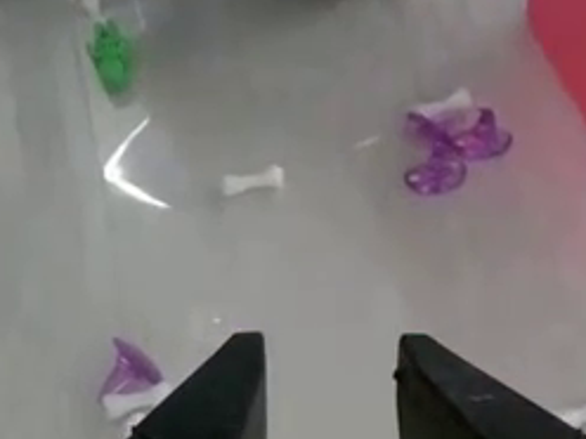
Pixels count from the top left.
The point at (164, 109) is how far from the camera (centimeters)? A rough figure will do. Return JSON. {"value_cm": 33}
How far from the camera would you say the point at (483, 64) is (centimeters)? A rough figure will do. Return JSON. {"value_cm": 33}
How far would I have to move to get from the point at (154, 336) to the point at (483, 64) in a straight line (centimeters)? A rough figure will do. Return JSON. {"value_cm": 18}
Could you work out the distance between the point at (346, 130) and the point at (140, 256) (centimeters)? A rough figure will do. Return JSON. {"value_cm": 10}
